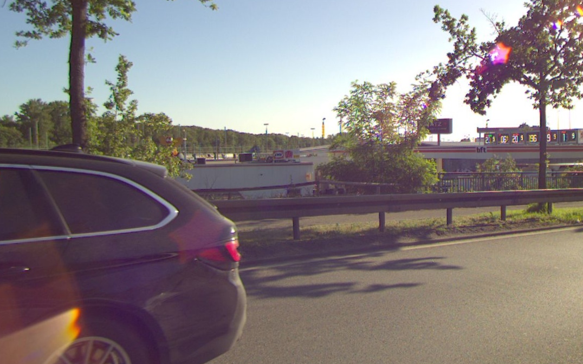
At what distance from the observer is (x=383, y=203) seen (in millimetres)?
9723

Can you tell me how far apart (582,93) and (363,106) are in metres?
6.15

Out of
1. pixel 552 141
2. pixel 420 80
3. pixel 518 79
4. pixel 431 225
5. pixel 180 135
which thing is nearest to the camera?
pixel 431 225

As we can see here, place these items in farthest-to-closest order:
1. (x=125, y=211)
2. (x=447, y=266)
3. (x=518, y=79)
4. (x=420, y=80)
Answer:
(x=420, y=80), (x=518, y=79), (x=447, y=266), (x=125, y=211)

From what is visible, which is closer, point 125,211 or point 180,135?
point 125,211

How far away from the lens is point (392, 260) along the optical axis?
7.75 m

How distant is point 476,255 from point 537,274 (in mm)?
1377

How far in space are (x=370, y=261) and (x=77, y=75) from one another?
4.84 m

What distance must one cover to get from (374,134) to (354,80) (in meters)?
1.75

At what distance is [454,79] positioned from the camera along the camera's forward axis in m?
14.5

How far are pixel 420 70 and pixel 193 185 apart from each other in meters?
12.3

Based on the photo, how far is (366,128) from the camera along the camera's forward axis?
16166mm

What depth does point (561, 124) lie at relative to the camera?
36.5 m

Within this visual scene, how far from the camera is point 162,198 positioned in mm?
3188

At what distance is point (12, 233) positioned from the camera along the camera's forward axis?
305 centimetres

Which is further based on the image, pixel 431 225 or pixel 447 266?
pixel 431 225

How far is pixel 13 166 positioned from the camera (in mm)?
2819

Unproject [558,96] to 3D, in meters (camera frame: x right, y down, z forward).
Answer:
(7.44, -2.30, 14.34)

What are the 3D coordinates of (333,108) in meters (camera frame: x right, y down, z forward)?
(1.36, -2.26, 16.88)

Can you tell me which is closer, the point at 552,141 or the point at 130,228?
the point at 130,228

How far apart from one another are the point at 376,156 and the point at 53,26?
10.4 metres

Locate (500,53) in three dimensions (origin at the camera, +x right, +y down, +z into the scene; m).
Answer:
(5.96, -3.49, 14.66)

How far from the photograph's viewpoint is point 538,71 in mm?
14420
